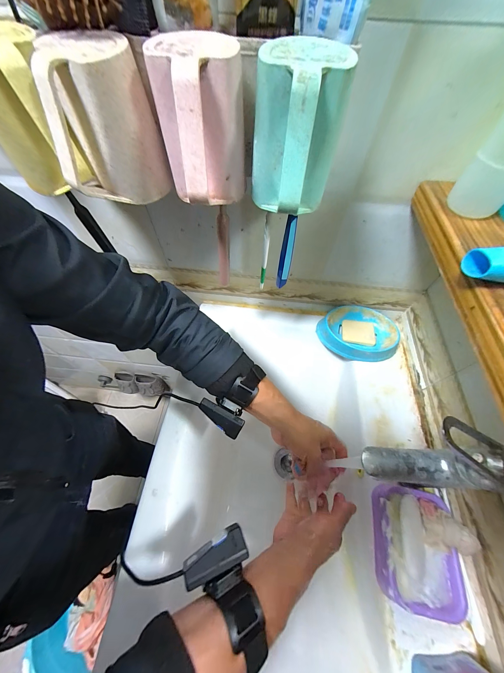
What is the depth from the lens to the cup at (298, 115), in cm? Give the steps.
Edge pixels: (310, 36), (288, 213)
Real size across the line of sight ≈ 14.6 cm
Apparent size = √((310 - 288)² + (213 - 36)²) = 178 px
Focal length ≈ 240 px
Distance = focal length · real size / apparent size = 240 · 14.6 / 178 = 19.7 cm
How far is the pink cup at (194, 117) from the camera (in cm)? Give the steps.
Edge pixels: (192, 30), (203, 204)
Real size across the line of sight ≈ 14.4 cm
Apparent size = √((203 - 192)² + (204 - 30)²) = 174 px
Distance = focal length · real size / apparent size = 240 · 14.4 / 174 = 19.9 cm
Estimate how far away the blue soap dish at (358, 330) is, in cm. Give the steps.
Edge pixels: (316, 327), (400, 341)
Real size across the line of sight ≈ 17.2 cm
Apparent size = √((400 - 316)² + (341 - 327)²) = 85 px
Distance = focal length · real size / apparent size = 240 · 17.2 / 85 = 48.6 cm
